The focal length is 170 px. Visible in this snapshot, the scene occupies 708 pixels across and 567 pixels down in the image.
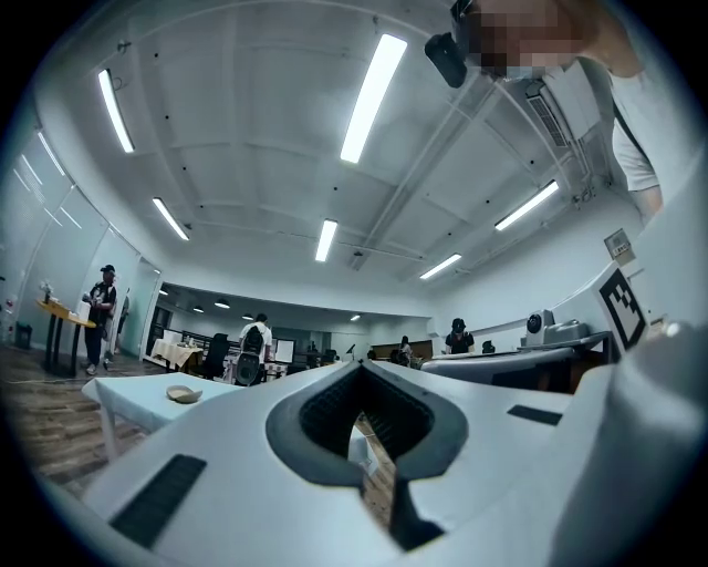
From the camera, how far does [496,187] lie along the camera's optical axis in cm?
213.0

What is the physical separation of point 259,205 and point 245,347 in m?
2.750

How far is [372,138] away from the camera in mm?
1880

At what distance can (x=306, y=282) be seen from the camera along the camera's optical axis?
169.44 inches

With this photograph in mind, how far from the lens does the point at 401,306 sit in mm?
4954

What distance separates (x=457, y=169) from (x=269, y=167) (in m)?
3.027

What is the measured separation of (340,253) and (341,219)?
1.170 meters

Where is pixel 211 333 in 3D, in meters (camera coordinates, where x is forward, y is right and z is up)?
(4.728, -5.183, -1.914)

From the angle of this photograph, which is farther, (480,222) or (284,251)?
(284,251)

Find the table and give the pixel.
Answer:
(126, 395)

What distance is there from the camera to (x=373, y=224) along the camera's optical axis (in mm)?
3441

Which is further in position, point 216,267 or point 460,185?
point 216,267

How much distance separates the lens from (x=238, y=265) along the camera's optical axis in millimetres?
3842

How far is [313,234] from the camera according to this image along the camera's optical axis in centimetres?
384.3

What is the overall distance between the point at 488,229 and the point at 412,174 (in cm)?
207.6

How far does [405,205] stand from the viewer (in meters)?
2.688

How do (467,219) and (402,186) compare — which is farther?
(467,219)

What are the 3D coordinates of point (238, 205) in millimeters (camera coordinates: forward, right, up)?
(2971, -2538, 1609)
